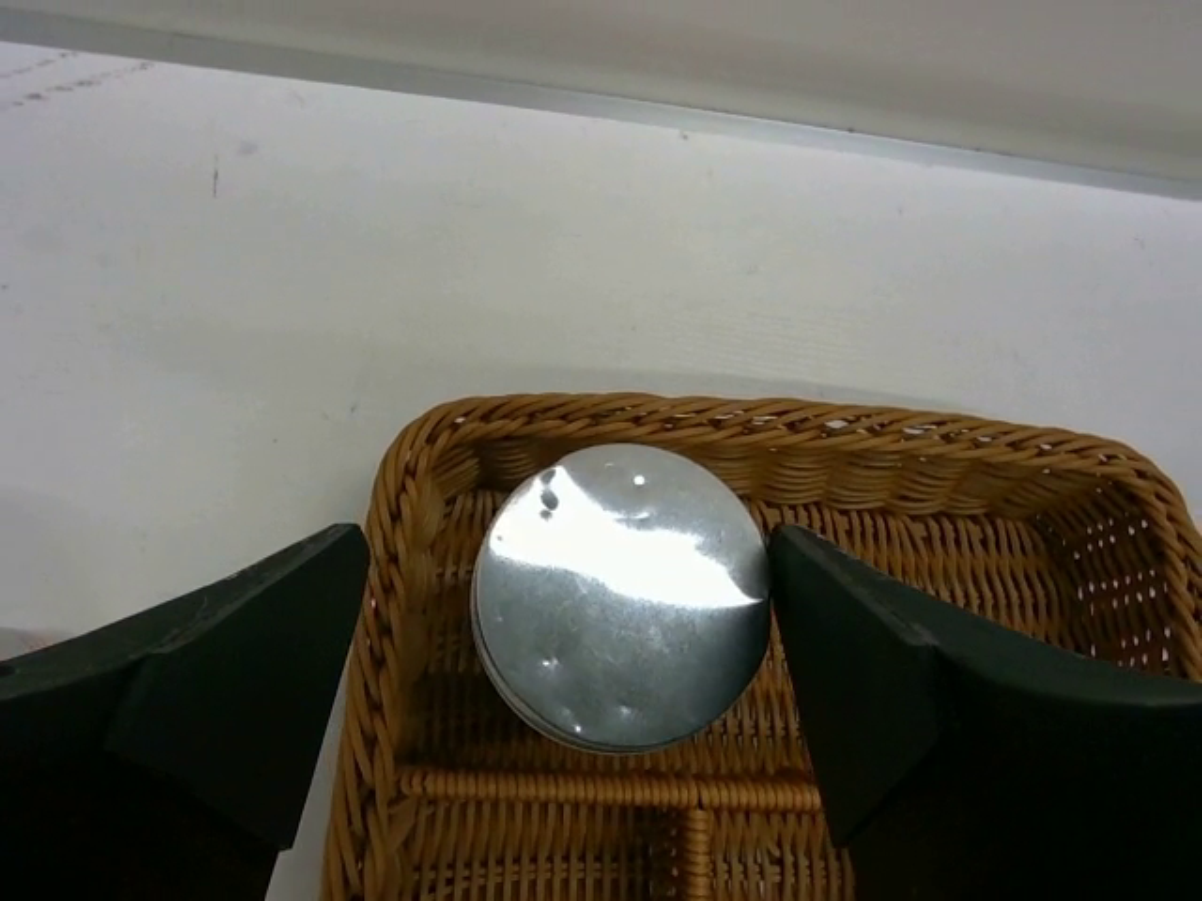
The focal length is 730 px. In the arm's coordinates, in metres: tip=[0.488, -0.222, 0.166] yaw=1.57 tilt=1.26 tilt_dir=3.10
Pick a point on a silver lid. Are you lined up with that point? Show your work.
Silver lid: at (620, 597)
Spot straight below the gripper: (564, 542)
Error right in the picture ≈ 0.009 m
Error up in the picture ≈ -0.014 m
Picture right, in the arm's axes = (cos(yaw), sin(yaw)) = (cos(1.57), sin(1.57)) = (0.001, 1.000)
Picture up, in the arm's axes = (-sin(yaw), cos(yaw)) = (-1.000, 0.001)
Move = error right · picture right + error up · picture up = 0.009 · (0.001, 1.000) + (-0.014) · (-1.000, 0.001) = (0.014, 0.009) m
Goal = tip + move = (0.488, -0.222) + (0.014, 0.009) = (0.502, -0.213) m
Length of the move = √(0.014² + 0.009²) = 0.017 m
Lined up (within 0.02 m)? 0.017 < 0.02, so yes
